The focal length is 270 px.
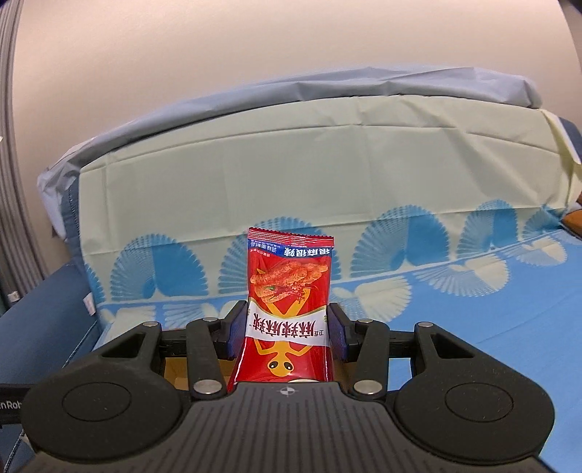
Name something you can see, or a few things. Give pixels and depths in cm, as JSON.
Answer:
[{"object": "red plastic snack packet", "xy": [289, 290], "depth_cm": 15.1}]

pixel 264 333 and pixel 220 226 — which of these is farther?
pixel 220 226

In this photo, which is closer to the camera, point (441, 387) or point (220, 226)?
point (441, 387)

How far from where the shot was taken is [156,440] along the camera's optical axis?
3.7 centimetres

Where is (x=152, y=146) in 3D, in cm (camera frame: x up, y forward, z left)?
(23.5, 56.2, 32.5)

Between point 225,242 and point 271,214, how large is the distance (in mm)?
120

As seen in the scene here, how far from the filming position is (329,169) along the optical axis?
58.4 cm

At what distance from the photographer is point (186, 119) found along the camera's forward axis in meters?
0.561

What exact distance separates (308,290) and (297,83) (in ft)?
1.896

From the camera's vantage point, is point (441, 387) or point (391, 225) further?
point (391, 225)

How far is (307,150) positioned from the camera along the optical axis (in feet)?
1.890

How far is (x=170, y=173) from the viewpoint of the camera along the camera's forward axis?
568mm

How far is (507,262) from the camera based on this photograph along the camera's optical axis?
55.4 cm

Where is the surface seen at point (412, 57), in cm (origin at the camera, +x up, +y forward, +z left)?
(57.4, 62.7, -38.0)

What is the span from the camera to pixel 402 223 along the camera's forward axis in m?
0.608

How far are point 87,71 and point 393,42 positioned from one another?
99.5 cm

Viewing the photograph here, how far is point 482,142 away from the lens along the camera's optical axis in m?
0.575

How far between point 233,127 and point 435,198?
513mm
